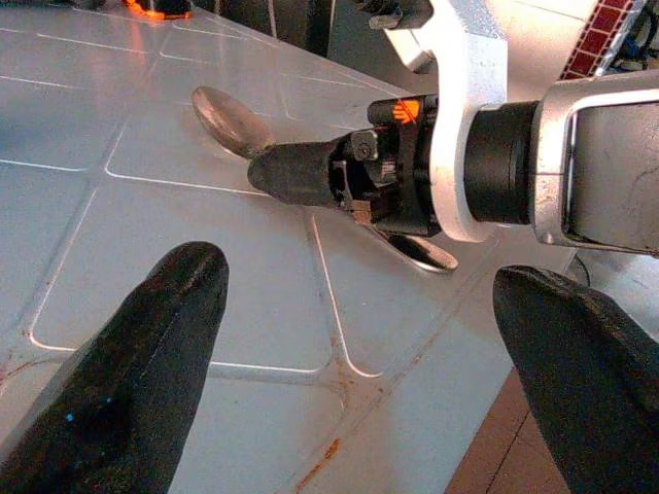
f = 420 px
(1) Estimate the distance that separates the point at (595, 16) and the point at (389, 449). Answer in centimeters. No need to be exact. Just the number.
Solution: 116
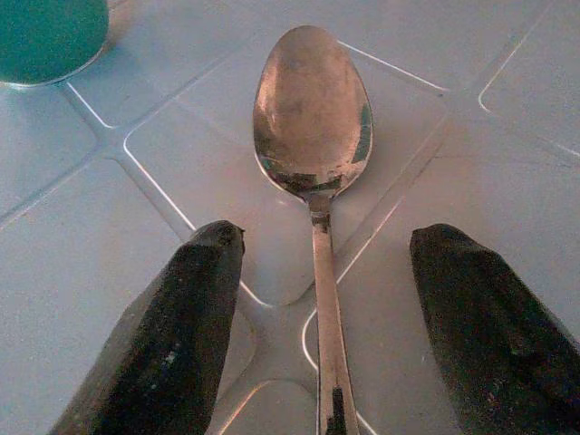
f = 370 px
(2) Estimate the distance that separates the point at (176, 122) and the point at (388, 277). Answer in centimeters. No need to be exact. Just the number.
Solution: 10
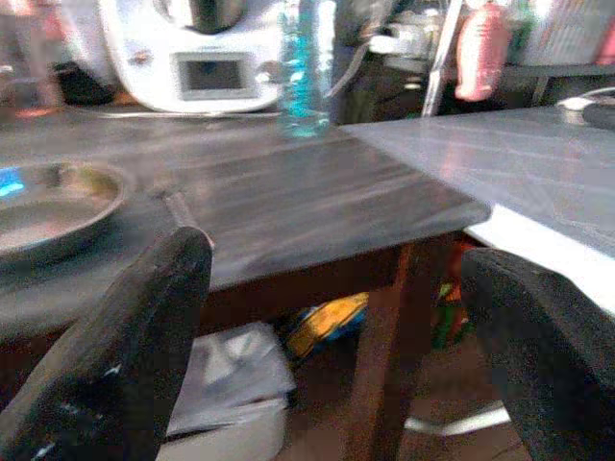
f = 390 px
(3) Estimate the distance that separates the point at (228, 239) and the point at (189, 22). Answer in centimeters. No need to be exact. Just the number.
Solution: 46
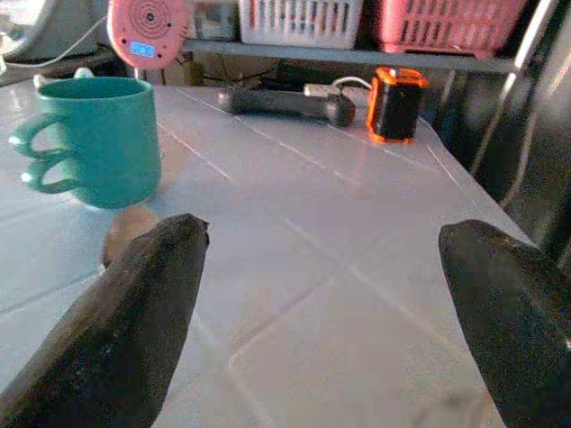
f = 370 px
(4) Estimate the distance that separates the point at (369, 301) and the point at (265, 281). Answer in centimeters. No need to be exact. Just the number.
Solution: 7
